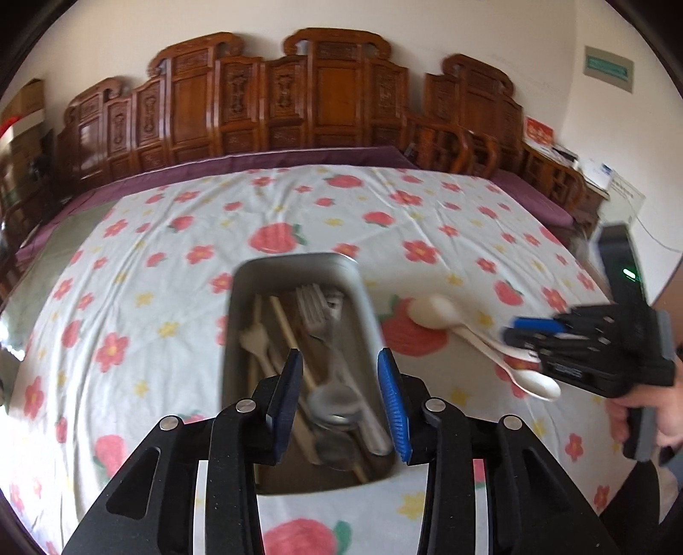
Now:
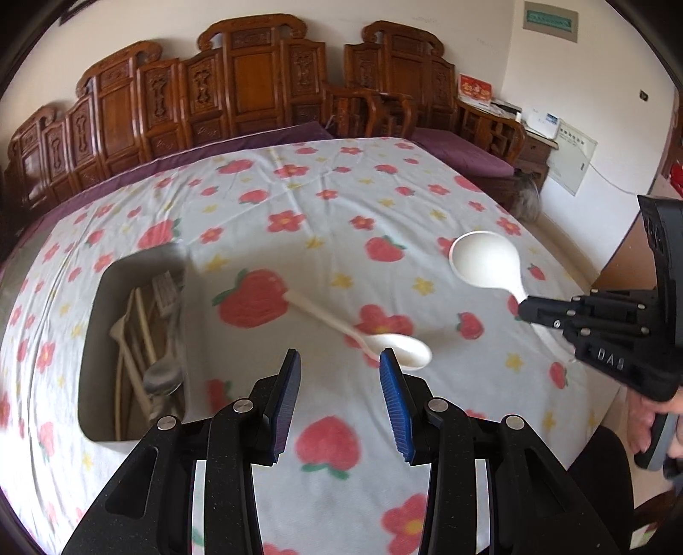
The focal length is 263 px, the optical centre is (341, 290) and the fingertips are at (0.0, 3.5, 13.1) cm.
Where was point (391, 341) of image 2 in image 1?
[531, 376]
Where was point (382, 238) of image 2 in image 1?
[504, 282]
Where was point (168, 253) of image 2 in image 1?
[324, 265]
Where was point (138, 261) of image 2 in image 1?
[281, 265]
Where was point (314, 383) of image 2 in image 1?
[480, 412]
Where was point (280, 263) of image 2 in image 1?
[429, 294]
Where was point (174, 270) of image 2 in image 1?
[326, 284]
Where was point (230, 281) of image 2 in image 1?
[384, 305]
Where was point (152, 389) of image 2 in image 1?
[328, 421]
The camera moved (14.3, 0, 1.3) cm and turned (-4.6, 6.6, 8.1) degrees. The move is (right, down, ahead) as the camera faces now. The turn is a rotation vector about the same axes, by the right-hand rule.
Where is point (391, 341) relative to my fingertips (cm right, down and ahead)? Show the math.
Same point in image 1: (531, 376)
Lens distortion: too large to triangulate
Depth ≈ 23.6 cm
Right of the camera ≈ 4.6 cm
Down from the camera ≈ 4.7 cm
From the fingertips = (right, down, depth) - fingertips = (4.6, 4.7, 23.6) - (0.0, 3.5, 13.1) = (4.6, 1.2, 10.5) cm
Between the fingers? no
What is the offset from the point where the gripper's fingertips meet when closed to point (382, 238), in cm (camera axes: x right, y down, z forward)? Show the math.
Same point in image 1: (504, 282)
Lens distortion: too large to triangulate
Depth ≈ 34.6 cm
Right of the camera ≈ 5.5 cm
Down from the camera ≈ -7.0 cm
From the fingertips = (right, down, depth) - fingertips = (5.5, -7.0, 34.6) - (0.0, 3.5, 13.1) = (5.5, -10.5, 21.5) cm
Between the fingers? no
